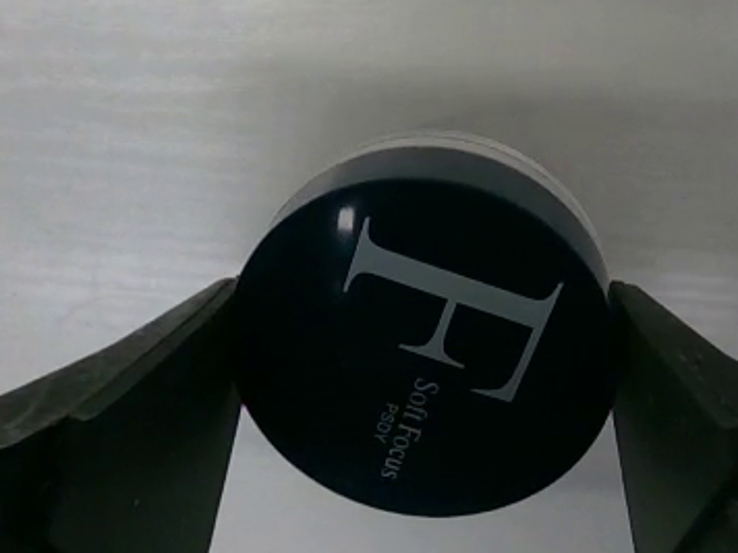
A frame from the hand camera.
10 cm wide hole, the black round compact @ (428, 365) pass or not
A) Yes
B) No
A)
